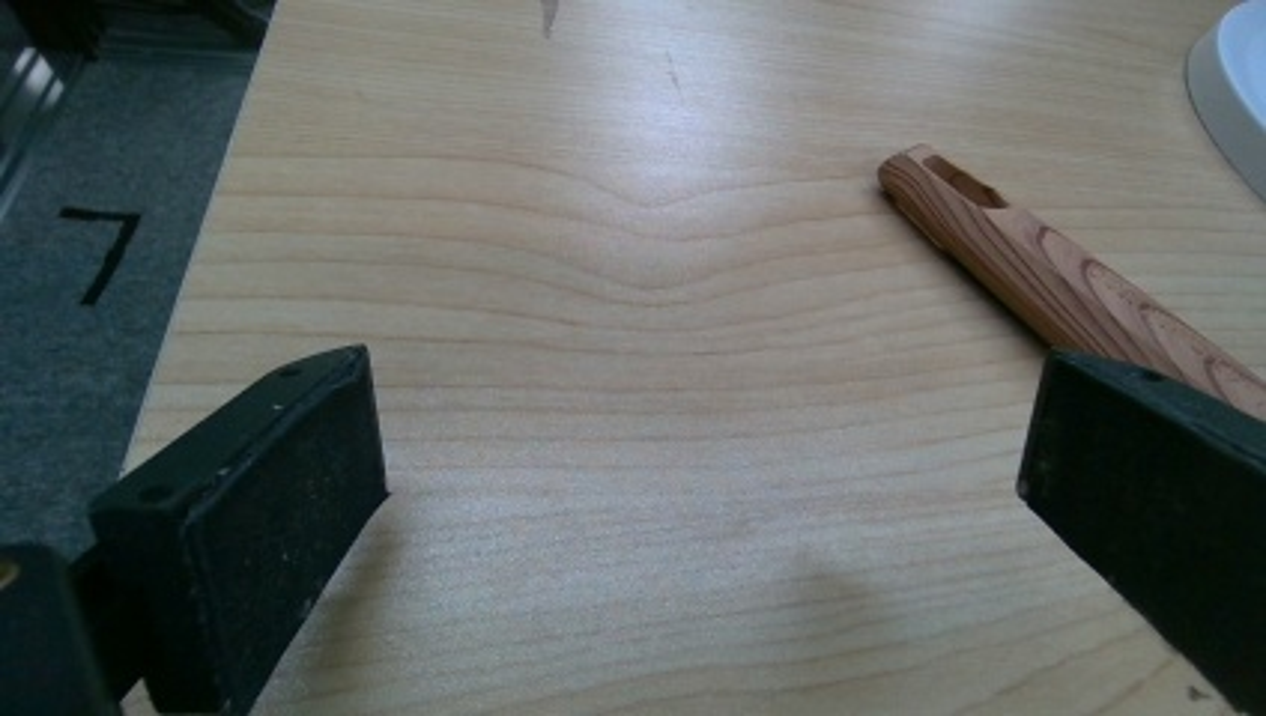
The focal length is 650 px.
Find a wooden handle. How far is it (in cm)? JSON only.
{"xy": [1091, 314], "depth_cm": 13.8}
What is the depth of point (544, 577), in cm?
10.3
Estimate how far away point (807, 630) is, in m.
0.105
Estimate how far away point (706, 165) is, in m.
0.163
